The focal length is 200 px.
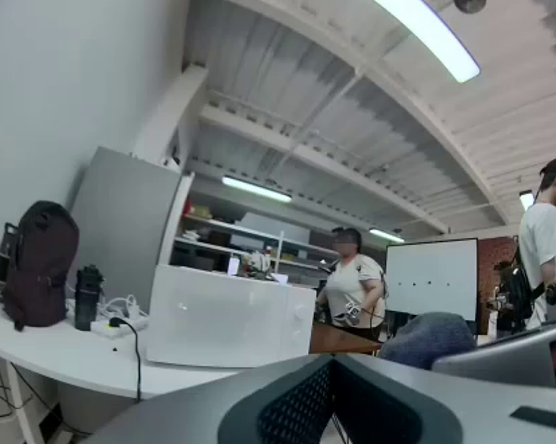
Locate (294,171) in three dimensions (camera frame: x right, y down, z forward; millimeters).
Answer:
(266, -902, 3631)

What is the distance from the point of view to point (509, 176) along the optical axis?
5.866ft

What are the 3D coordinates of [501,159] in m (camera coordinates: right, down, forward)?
(2.846, -0.998, 1.641)

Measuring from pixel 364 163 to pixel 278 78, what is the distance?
1718 mm

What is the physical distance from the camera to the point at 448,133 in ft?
5.53

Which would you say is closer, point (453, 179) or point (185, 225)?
point (453, 179)

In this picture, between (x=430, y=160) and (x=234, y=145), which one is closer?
(x=430, y=160)

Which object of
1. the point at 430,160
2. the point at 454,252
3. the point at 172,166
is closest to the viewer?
the point at 172,166

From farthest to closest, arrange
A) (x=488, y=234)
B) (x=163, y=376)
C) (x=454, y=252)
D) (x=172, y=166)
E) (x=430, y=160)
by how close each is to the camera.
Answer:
(x=488, y=234), (x=430, y=160), (x=454, y=252), (x=172, y=166), (x=163, y=376)

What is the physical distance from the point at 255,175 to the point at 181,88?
2.37 metres

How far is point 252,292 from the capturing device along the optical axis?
54.2 cm

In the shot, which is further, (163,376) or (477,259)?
(477,259)

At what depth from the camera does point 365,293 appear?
1.32m

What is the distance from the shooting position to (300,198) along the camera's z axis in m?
4.51

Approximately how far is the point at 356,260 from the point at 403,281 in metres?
1.26

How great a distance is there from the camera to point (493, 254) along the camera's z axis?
8.786 feet

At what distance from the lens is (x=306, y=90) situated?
6.541 feet

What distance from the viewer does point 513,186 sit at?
6.187 ft

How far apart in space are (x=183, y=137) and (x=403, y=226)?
4.64 metres

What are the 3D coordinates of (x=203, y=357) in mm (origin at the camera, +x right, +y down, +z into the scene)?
(-220, 353, 487)

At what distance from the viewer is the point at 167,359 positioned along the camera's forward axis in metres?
0.47

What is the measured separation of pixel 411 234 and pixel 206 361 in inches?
195.51

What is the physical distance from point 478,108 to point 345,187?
258.0 centimetres
